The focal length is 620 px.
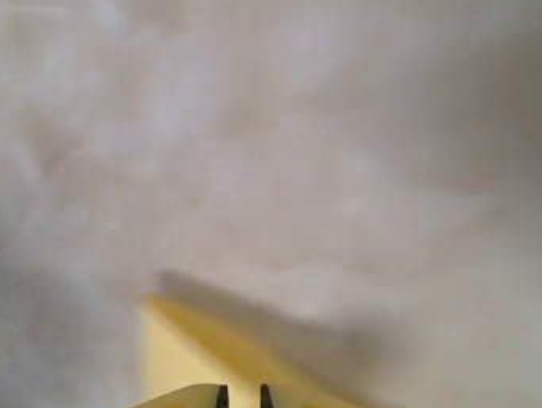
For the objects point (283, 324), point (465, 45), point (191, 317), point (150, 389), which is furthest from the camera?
point (150, 389)

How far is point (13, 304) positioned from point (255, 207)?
17.2 centimetres

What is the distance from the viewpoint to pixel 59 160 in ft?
0.76

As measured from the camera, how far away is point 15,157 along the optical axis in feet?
0.85

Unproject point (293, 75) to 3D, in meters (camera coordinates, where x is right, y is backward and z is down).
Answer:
(0.005, -0.146, -0.030)

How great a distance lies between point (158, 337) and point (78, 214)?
0.06 metres

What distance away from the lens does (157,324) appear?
19.0cm

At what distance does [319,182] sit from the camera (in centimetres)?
14.5

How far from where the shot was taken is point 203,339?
0.569 feet

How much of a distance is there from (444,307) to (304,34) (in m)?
0.07

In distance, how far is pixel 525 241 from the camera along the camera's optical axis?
11.4 cm

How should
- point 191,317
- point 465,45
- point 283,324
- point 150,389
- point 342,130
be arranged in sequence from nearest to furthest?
1. point 465,45
2. point 342,130
3. point 283,324
4. point 191,317
5. point 150,389

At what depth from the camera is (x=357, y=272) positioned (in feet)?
0.47

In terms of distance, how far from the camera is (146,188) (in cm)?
19.4

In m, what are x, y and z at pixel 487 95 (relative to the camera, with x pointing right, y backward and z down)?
(0.040, -0.115, -0.020)

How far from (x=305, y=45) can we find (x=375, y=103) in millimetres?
23

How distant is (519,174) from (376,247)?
0.04 metres

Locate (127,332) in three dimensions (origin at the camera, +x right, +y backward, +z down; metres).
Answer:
(-0.050, -0.215, 0.044)

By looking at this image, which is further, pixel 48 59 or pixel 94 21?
pixel 48 59

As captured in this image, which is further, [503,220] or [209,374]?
[209,374]

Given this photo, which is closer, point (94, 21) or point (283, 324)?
point (283, 324)

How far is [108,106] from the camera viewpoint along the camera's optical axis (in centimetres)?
20.2

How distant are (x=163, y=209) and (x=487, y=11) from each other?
0.11m
